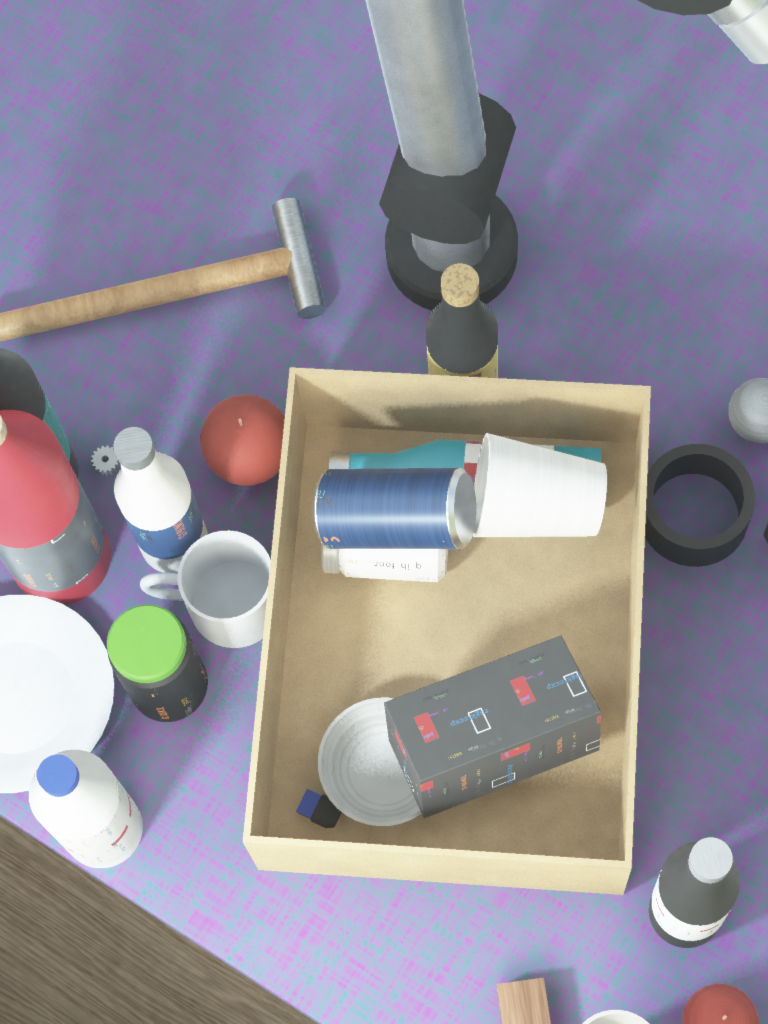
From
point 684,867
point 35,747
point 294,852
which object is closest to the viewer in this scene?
point 684,867

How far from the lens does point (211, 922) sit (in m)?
1.806

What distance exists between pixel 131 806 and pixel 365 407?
39.5 cm

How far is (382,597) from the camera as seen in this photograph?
1.889 m

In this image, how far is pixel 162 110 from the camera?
206.2 cm

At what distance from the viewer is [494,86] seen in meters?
2.053

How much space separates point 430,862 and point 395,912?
9.5cm

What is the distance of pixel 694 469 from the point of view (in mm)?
1905

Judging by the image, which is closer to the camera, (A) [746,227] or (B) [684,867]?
(B) [684,867]

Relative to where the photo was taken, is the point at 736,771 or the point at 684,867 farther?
the point at 736,771

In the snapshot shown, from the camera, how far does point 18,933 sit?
2.537 metres

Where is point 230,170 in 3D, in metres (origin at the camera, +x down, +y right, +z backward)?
(-0.316, -0.142, -2.037)

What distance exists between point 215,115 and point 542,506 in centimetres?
53.9

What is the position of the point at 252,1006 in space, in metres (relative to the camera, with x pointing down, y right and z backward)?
(0.561, -0.149, -2.496)

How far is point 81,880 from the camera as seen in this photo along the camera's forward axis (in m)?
2.554

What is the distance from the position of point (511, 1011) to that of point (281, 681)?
336 mm

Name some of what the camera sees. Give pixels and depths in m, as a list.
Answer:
- bottle [85,808]: 1.676 m
- mug [220,587]: 1.898 m

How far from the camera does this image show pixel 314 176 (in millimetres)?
2031
